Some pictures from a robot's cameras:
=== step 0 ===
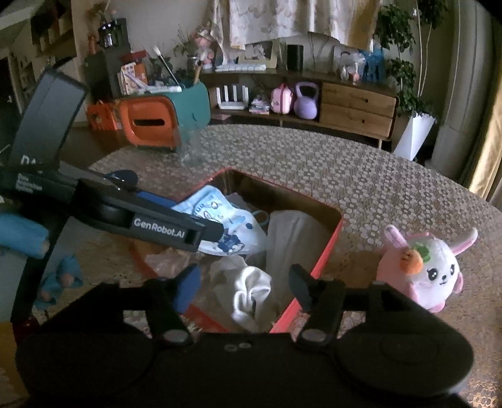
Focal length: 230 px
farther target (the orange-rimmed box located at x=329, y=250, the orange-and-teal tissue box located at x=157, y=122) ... the orange-and-teal tissue box
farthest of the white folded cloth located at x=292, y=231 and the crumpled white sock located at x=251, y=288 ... the white folded cloth
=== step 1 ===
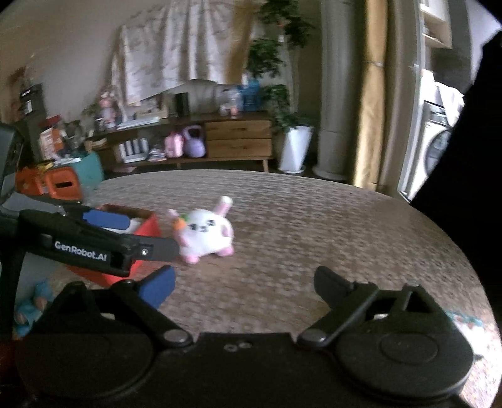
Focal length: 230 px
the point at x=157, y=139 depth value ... 193 centimeters
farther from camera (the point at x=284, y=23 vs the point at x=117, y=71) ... the point at x=117, y=71
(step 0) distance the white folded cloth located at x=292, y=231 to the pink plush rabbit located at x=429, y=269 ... 16 centimeters
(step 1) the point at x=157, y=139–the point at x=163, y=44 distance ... 87 centimeters
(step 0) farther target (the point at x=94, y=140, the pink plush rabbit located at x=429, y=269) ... the point at x=94, y=140
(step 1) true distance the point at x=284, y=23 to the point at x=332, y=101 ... 72 centimeters
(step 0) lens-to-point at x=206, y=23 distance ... 144 centimeters
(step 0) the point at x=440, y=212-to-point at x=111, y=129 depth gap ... 179 centimeters
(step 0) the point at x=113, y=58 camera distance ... 175 centimeters
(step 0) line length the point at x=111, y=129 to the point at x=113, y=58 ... 82 centimeters
